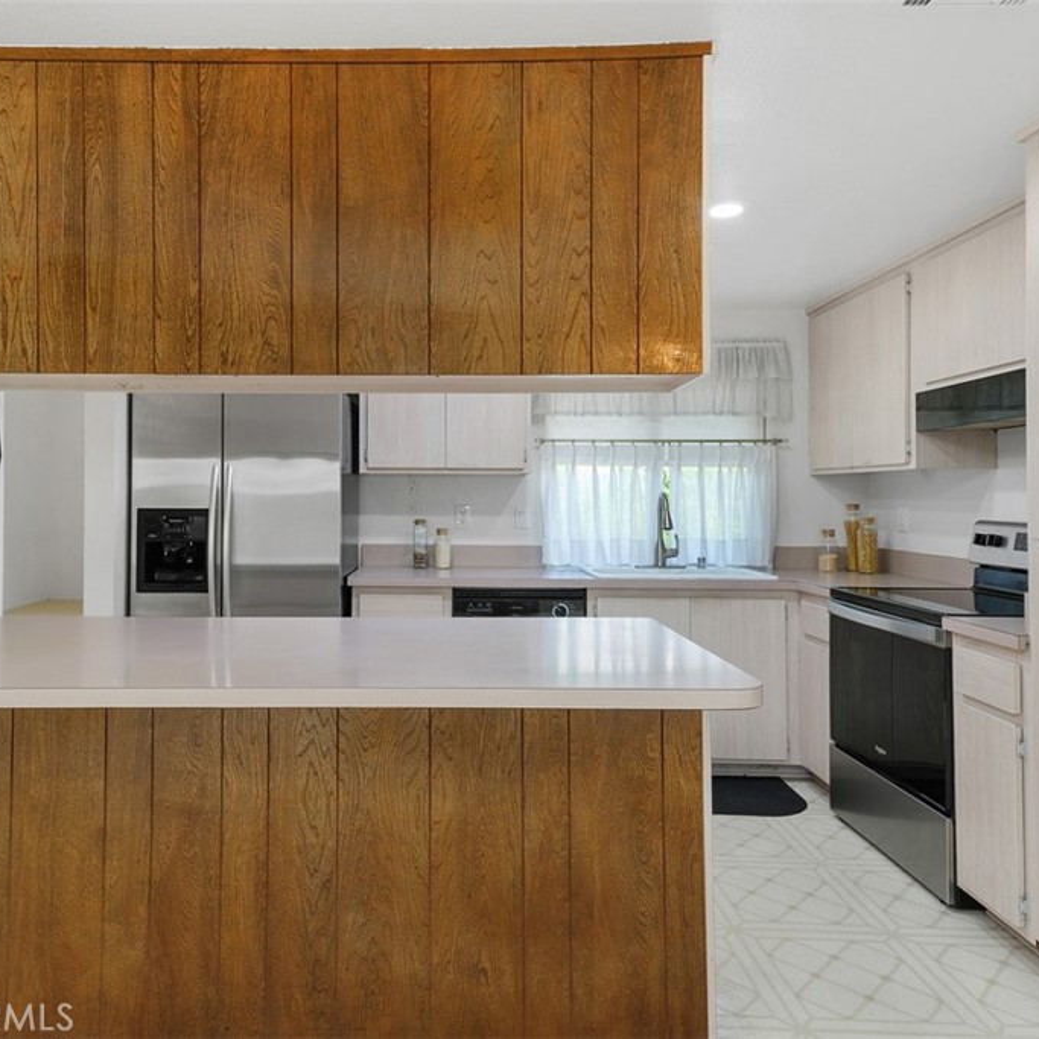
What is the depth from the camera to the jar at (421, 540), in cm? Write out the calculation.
Edges: (420, 517), (420, 568)
True span across the line of sight ~ 26.4 cm
Apparent span = 568 - 517 = 51 px
Focal length ~ 780 px
Depth = focal length * true span / apparent span = 780 * 26.4 / 51 = 403.8 cm
